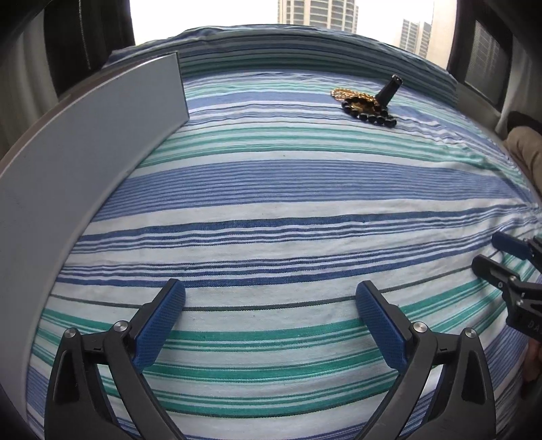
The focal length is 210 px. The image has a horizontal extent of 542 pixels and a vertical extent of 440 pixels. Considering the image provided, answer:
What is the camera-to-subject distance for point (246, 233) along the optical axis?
0.133m

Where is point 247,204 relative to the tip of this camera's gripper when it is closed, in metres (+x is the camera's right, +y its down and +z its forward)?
(-0.015, -0.048, 0.017)

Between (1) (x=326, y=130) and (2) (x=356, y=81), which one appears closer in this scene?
(1) (x=326, y=130)

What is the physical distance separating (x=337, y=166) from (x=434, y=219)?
10.2cm

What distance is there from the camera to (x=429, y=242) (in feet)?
0.417

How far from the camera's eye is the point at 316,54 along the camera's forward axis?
401 millimetres

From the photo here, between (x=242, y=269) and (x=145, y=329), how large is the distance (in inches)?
2.56

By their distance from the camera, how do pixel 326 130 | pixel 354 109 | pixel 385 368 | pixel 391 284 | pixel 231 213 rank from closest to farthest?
1. pixel 385 368
2. pixel 391 284
3. pixel 231 213
4. pixel 326 130
5. pixel 354 109

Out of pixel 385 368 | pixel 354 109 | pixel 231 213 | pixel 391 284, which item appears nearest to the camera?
pixel 385 368

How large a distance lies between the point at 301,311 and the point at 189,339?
0.204 ft

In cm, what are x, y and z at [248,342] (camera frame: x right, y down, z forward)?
(-1.0, 6.0, 9.4)

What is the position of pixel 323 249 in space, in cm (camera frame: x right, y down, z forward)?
(3.4, 1.6, 12.7)

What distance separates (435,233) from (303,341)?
13.6cm

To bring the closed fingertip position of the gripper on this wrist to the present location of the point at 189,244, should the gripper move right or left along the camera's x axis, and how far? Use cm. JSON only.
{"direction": "left", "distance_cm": 5.1}

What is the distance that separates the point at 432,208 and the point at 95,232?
29.8 cm

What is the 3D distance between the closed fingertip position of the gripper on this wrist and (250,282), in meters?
0.020

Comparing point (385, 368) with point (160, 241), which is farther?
point (160, 241)

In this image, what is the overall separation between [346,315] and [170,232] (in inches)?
4.88

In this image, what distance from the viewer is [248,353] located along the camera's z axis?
0.296ft

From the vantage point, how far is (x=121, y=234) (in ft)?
0.430

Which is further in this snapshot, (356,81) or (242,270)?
(356,81)

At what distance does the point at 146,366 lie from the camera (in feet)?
0.188

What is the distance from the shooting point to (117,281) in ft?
0.358

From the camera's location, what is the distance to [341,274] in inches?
4.58

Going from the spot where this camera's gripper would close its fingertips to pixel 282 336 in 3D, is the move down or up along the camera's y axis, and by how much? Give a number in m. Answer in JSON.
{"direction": "down", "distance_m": 0.023}

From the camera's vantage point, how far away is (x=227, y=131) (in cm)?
21.2

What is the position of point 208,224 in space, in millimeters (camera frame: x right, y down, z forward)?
(-41, 0, 138)
